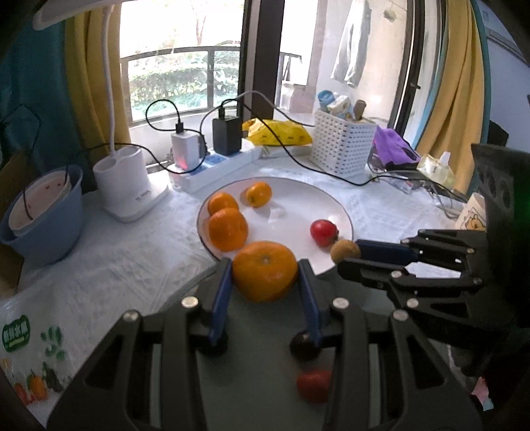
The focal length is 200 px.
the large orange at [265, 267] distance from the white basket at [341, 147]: 29.9 centimetres
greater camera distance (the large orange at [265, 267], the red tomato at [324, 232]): the red tomato
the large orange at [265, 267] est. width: 3.6 centimetres
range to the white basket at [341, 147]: 32.6 centimetres
